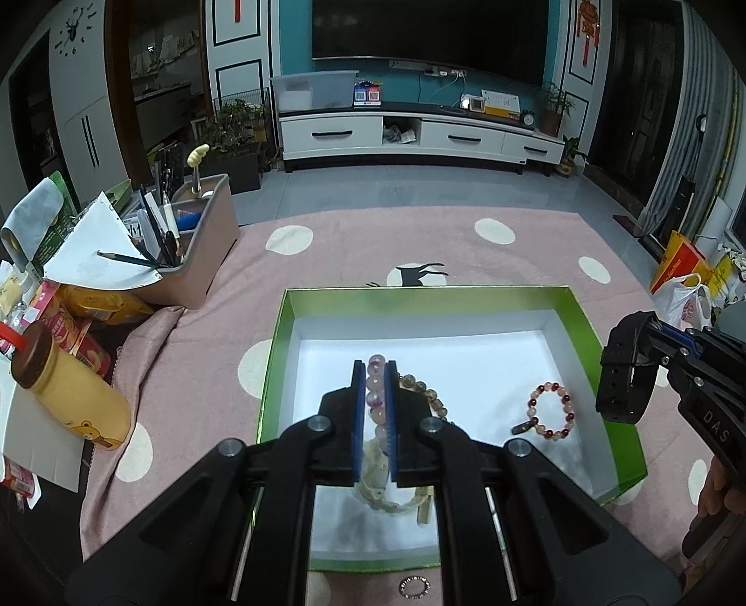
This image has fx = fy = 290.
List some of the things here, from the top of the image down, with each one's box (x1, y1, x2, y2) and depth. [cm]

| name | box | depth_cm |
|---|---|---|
| clear plastic bin | [271, 70, 359, 114] | 131.3 |
| white TV cabinet | [279, 103, 564, 176] | 154.7 |
| green box | [257, 286, 647, 572] | 25.8 |
| red beaded bracelet | [512, 382, 575, 441] | 21.6 |

